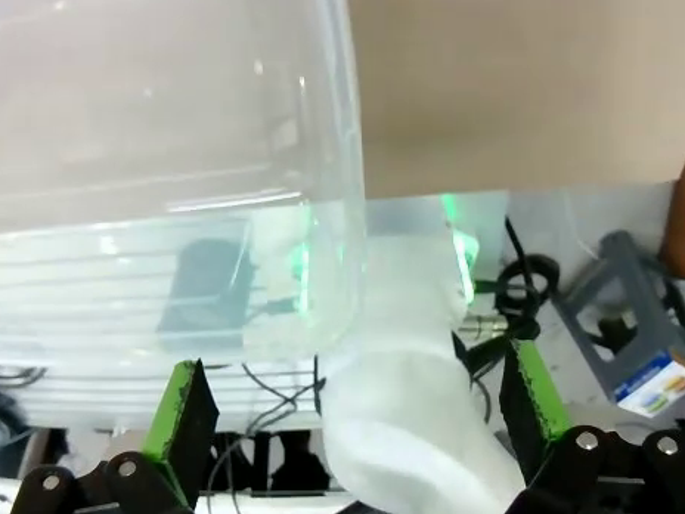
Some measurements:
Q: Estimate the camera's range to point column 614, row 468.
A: 3.6 in.
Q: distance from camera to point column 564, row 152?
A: 11.8 in.
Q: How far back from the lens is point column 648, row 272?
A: 55.1 in.
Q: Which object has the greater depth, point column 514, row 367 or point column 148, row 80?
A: Point column 148, row 80.
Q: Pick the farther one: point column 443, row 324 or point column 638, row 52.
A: Point column 443, row 324.
